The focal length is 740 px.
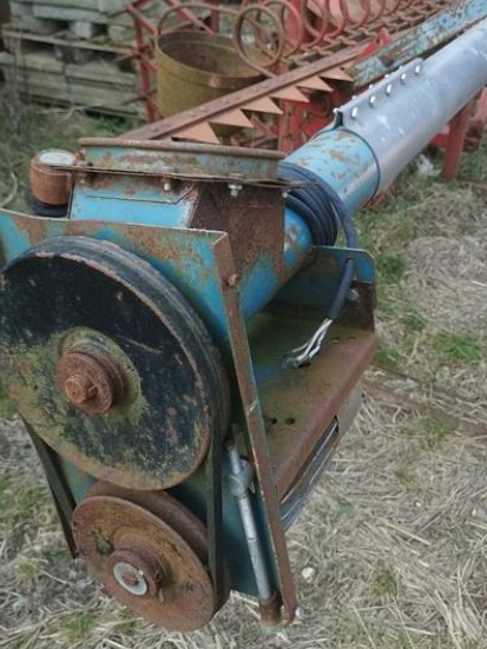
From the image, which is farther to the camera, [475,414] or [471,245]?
[471,245]

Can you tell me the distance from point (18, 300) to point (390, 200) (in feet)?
11.8

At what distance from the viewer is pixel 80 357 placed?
3.44 ft

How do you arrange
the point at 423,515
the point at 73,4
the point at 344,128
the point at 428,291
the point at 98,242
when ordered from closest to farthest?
the point at 98,242 → the point at 344,128 → the point at 423,515 → the point at 428,291 → the point at 73,4

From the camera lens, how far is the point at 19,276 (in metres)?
1.07

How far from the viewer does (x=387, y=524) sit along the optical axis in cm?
248

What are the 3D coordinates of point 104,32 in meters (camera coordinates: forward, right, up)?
(4.93, -0.93, 1.95)

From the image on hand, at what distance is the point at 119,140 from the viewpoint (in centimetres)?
112

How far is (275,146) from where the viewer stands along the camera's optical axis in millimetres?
3845

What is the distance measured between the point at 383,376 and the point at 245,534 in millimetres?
2005

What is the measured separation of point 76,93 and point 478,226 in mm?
2827

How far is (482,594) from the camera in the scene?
2268mm

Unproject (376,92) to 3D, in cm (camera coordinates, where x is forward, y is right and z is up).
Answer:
(205, 37, 65)

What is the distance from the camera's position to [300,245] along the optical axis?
1400 millimetres

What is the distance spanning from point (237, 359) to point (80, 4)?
4.38 meters

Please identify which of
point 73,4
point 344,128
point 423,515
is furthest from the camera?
point 73,4

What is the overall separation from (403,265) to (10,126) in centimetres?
265

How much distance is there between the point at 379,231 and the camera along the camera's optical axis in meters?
4.09

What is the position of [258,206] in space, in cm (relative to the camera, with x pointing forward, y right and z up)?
(116, 2, 19)

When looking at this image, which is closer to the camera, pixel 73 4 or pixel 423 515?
pixel 423 515

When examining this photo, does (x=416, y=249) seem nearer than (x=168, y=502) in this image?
No

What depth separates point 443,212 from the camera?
437 centimetres

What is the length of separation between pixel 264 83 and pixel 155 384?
174 centimetres
